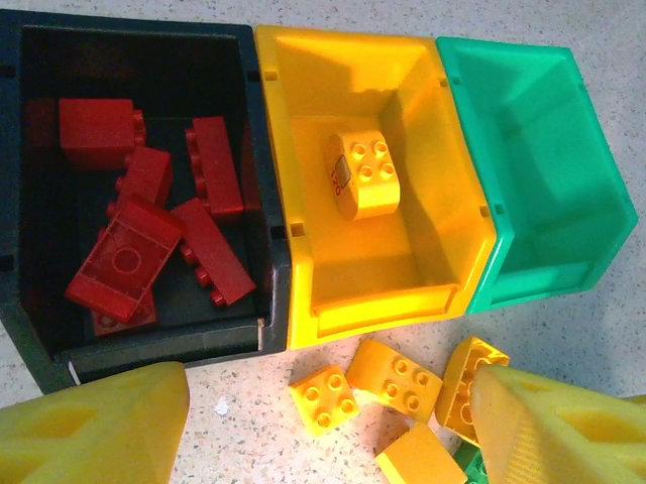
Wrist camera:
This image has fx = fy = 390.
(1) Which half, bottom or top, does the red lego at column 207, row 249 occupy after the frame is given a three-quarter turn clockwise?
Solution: Bottom
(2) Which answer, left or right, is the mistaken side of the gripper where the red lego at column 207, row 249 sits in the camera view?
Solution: Right
